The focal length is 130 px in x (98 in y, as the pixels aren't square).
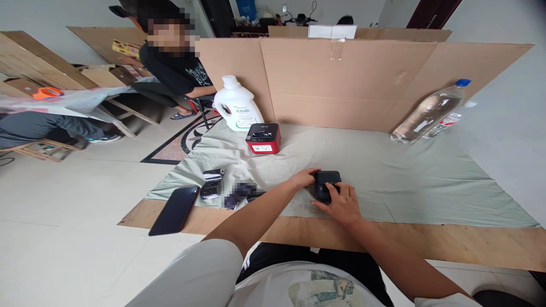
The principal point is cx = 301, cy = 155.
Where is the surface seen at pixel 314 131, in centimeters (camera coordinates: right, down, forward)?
(6.8, -16.3, 69.5)

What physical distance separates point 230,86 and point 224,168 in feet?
1.350

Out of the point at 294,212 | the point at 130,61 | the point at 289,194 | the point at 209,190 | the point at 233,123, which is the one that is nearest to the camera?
the point at 289,194

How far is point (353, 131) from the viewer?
27.72 inches

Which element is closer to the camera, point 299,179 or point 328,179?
point 299,179

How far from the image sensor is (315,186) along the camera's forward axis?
0.434 meters

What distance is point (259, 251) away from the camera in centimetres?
38.8

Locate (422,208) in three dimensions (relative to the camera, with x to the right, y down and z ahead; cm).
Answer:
(39.2, 22.7, 43.2)

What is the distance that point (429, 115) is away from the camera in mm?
505

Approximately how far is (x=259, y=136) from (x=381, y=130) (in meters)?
0.612

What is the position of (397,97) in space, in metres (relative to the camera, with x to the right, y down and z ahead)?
(0.387, -0.306, 0.536)

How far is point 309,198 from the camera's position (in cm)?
43.8

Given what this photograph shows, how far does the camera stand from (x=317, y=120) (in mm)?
717

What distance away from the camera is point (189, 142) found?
4.462 ft

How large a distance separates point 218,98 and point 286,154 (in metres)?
0.401

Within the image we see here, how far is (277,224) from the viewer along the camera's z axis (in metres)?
0.379

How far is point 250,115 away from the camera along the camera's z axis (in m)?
0.603

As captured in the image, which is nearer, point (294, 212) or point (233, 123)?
point (294, 212)

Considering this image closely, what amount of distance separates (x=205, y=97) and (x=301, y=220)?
1346 mm

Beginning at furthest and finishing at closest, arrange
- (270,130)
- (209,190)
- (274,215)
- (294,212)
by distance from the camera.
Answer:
(270,130) → (209,190) → (294,212) → (274,215)

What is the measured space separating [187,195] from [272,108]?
59.1cm

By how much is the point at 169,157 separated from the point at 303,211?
61.07 inches

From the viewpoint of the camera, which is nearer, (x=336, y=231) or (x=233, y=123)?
(x=336, y=231)
